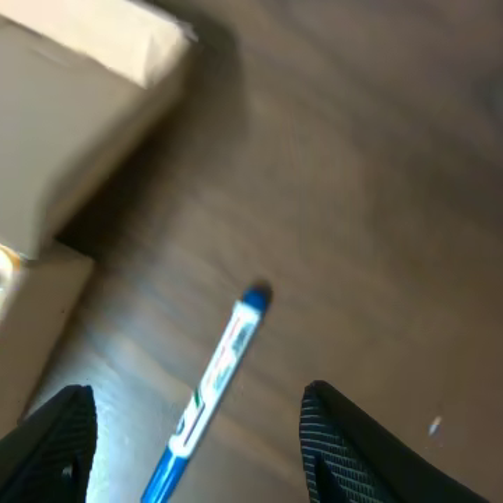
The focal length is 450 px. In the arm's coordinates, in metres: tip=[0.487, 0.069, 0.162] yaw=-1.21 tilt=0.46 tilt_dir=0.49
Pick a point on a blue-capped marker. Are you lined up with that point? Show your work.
Blue-capped marker: at (249, 309)
Spot straight below the gripper: (214, 317)
Gap right in the image ≈ 0.020 m
Gap up in the image ≈ 0.007 m
Image right, in the arm's axes = (cos(yaw), sin(yaw)) = (cos(-1.21), sin(-1.21)) = (0.353, -0.936)
Image up, in the arm's axes = (-sin(yaw), cos(yaw)) = (0.936, 0.353)
Move = gap right · image right + gap up · image up = 0.020 · (0.353, -0.936) + 0.007 · (0.936, 0.353) = (0.014, -0.016) m
Target = tip + move = (0.487, 0.069) + (0.014, -0.016) = (0.501, 0.053) m
Distance to move = √(0.014² + (-0.016)²) = 0.021 m
Lined up (within 0.02 m)? 0.021 ≥ 0.02, so no
